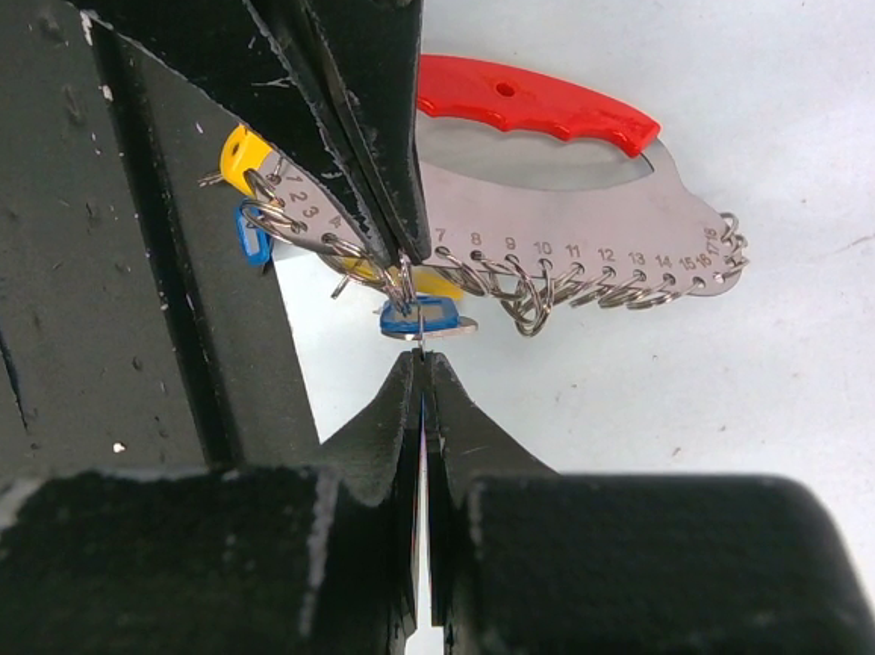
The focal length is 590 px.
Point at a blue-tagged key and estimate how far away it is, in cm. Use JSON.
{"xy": [432, 310], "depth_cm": 17.1}
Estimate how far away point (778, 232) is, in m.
0.225
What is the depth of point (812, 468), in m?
0.236
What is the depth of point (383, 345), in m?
0.224
